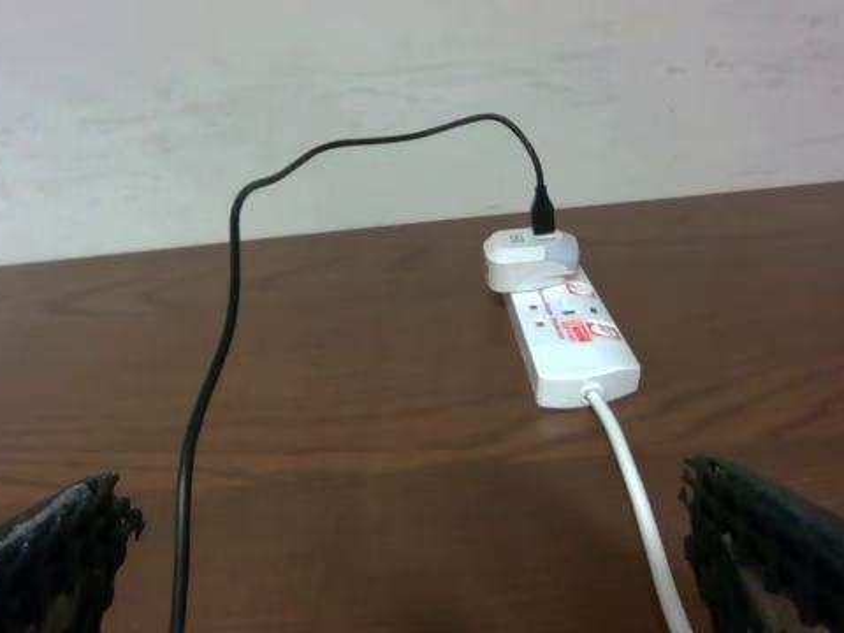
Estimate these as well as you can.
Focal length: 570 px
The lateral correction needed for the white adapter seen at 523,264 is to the right.
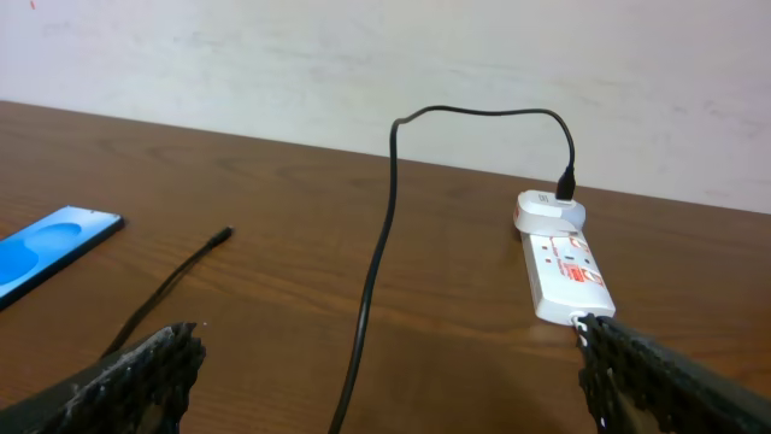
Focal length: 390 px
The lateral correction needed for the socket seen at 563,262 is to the right.
